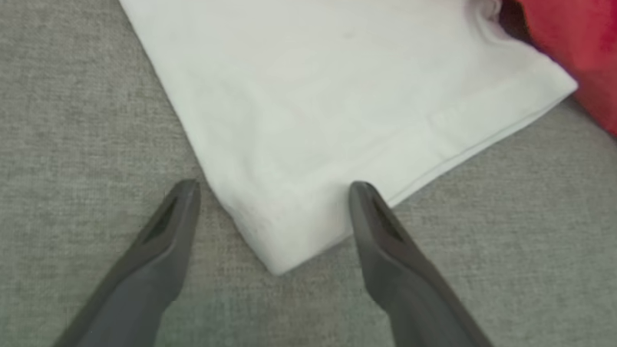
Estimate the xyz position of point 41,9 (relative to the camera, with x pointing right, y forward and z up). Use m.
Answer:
(-0.075, 0.095, 0.047)

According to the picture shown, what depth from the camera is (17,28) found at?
92 millimetres

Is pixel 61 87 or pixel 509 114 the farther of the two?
pixel 509 114

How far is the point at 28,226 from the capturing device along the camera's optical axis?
3.16 inches

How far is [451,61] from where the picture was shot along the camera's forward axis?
13.9 cm

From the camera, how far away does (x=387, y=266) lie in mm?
81

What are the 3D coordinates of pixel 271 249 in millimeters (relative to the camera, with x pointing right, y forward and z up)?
(-10, 97, -20)

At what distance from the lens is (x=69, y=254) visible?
3.23 inches

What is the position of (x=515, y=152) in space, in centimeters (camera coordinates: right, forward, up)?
(7.5, 14.5, 0.8)

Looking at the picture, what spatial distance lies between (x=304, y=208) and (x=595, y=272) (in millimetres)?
114

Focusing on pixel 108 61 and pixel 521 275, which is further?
pixel 521 275

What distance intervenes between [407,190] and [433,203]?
0.010m

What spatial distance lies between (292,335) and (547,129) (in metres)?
0.128

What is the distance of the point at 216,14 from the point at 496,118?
0.102 metres

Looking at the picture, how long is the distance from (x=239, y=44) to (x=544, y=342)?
135mm

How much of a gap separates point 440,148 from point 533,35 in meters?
0.061

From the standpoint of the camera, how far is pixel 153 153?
96 millimetres

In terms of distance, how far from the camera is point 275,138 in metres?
0.106

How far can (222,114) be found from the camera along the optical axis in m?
0.103

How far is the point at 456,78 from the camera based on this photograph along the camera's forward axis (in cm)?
13.7

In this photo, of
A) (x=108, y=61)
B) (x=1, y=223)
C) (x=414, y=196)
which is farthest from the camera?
(x=414, y=196)

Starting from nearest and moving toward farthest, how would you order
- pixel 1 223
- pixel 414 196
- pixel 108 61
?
pixel 1 223 < pixel 108 61 < pixel 414 196

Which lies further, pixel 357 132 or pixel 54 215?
pixel 357 132
